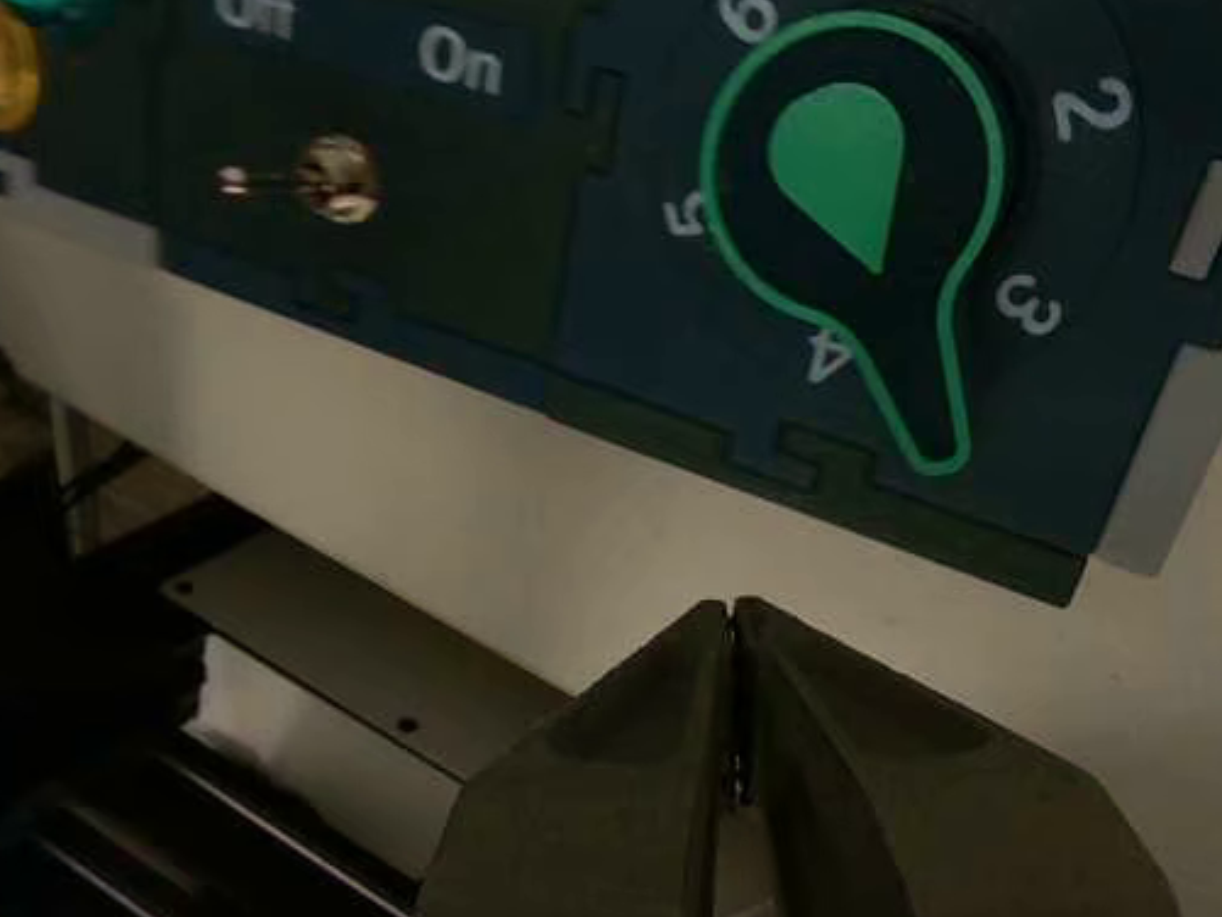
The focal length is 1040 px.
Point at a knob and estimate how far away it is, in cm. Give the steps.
Location: (852, 213)
Opposite edges: (705, 213), (980, 255)
Apparent size = sqrt((980 - 705)^2 + (255 - 213)^2) = 278 px
True size: about 3.8 cm
Distance from the camera = focal length * true size / apparent size = 1040 * 3.8 / 278 = 14.2 cm
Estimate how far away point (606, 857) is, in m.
0.074
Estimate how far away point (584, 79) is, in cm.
17.2
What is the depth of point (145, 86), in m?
0.212
